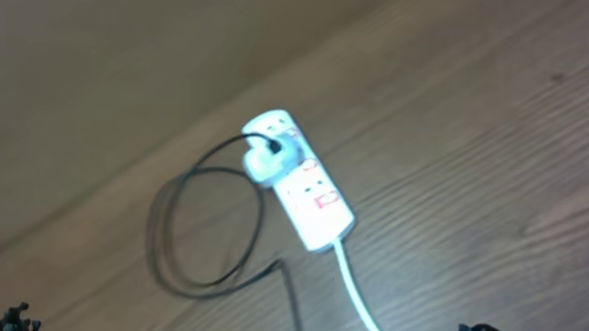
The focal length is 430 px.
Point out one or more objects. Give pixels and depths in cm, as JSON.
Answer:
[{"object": "brown wall", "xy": [37, 72], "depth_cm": 48.9}, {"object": "socket", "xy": [314, 203], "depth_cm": 53.9}]

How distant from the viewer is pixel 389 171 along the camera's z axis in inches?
21.71

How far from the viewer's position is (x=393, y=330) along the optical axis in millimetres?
472

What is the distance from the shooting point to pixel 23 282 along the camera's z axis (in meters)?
0.656

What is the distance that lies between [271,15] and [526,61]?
0.327 meters

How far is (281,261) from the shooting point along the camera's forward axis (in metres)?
0.544

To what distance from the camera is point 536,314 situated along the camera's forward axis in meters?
0.442

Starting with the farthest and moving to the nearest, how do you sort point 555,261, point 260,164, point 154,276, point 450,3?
point 450,3
point 154,276
point 260,164
point 555,261

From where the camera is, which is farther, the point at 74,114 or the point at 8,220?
the point at 8,220

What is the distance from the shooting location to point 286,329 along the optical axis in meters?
0.506

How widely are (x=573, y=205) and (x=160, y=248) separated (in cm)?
51.0

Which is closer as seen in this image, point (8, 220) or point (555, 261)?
point (555, 261)

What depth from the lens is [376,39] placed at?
2.109 feet

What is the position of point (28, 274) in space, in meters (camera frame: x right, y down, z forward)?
(-0.437, 0.179, 0.658)

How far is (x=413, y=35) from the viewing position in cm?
62.7

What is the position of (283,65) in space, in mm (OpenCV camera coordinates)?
(-18, -154, 675)

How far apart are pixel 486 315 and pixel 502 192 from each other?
0.452 feet

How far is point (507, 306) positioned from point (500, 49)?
32.0 centimetres
